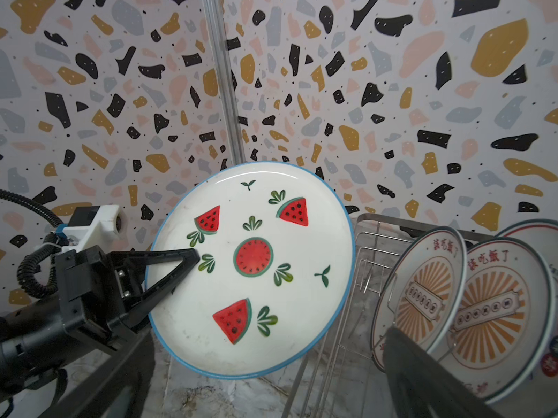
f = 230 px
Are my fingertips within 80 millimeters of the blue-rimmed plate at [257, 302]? no
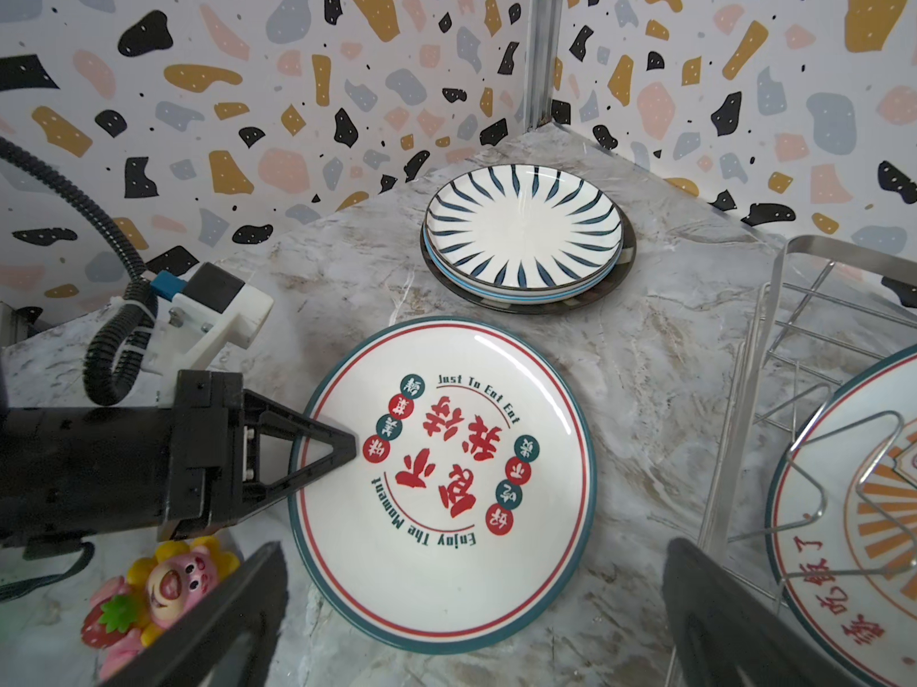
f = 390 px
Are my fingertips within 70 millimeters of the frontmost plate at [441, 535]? no
